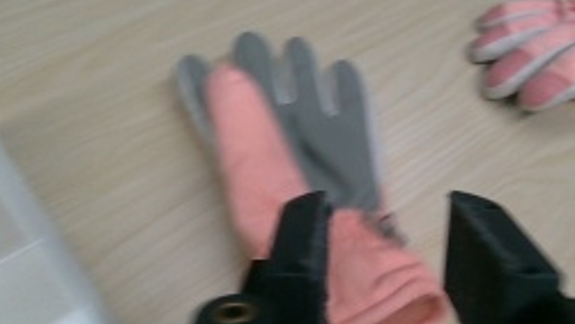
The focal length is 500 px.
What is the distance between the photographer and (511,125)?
0.351 m

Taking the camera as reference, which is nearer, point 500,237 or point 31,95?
point 500,237

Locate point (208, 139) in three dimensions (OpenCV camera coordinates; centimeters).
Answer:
(-4.4, -1.3, 29.6)

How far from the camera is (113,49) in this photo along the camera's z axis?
35.5 centimetres

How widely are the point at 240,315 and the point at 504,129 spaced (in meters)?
0.326

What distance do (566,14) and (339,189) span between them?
247 millimetres

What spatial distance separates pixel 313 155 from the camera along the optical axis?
27.9 cm

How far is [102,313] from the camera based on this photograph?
25.7cm

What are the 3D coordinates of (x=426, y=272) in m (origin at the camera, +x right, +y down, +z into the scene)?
(0.067, 0.053, 0.232)

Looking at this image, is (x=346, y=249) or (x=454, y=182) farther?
(x=454, y=182)

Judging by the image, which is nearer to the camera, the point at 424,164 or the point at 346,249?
the point at 346,249

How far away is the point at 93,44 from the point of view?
0.355 m

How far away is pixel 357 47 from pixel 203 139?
0.459 feet

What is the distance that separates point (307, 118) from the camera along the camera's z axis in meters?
0.295

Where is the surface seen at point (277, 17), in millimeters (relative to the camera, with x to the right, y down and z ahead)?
(-6, -108, 388)

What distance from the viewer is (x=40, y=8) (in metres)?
0.369

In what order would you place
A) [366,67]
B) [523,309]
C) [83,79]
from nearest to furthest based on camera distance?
[523,309]
[83,79]
[366,67]

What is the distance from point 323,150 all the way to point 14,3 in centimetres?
24.4

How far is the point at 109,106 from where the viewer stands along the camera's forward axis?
0.329 metres

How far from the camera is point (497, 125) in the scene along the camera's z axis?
350mm

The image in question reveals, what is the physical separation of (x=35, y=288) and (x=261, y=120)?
14.0 cm

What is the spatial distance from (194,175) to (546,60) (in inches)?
9.94

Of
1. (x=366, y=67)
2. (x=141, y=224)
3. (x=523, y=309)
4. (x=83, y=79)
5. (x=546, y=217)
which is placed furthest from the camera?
(x=366, y=67)
